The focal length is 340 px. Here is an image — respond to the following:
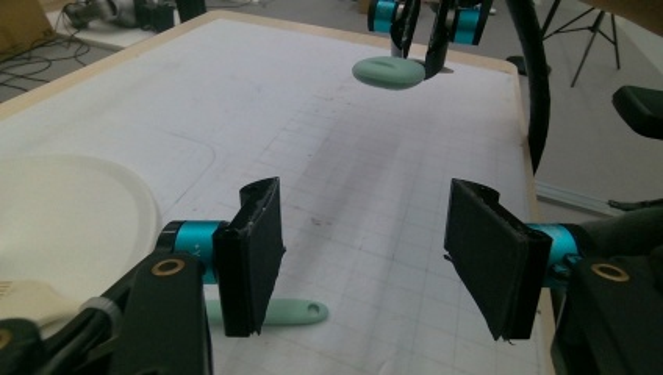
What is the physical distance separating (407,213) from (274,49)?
36.3cm

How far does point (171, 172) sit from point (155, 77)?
19.7 centimetres

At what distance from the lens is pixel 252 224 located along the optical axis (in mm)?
77

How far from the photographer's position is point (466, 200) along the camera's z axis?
0.309 ft

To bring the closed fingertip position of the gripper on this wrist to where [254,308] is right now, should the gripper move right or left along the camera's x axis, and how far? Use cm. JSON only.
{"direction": "left", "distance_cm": 2.7}

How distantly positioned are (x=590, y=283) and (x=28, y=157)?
14.83 inches

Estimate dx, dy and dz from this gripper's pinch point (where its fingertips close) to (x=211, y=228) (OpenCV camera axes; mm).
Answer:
(-38, 2, -34)

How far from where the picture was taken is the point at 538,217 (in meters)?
0.28

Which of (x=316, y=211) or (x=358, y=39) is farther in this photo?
(x=358, y=39)

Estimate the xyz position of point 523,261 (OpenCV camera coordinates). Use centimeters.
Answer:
(3.9, 1.5, 6.9)

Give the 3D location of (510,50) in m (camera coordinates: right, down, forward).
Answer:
(1.223, -0.932, 2.306)

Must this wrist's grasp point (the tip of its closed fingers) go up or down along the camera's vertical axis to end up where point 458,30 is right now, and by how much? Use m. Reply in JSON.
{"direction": "up", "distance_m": 0.081}

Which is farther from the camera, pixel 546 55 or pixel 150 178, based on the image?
pixel 546 55

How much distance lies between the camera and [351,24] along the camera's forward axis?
101.04 inches

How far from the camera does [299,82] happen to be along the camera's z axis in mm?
437

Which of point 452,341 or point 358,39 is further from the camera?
point 358,39

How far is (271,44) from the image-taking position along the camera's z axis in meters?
0.53

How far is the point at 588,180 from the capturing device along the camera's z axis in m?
1.33

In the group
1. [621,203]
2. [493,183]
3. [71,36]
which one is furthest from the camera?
[71,36]

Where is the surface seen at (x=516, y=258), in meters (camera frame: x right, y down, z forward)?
(0.038, 0.015, 0.070)

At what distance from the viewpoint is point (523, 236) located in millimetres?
71

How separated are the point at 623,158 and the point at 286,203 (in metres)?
1.75

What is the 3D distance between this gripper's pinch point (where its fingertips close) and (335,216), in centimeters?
15.7

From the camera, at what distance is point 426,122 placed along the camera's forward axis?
1.256 ft

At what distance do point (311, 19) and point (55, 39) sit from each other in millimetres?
1669

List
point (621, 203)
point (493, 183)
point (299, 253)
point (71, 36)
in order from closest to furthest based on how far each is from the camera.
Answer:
point (299, 253)
point (493, 183)
point (621, 203)
point (71, 36)

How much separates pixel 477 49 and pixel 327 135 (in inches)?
92.29
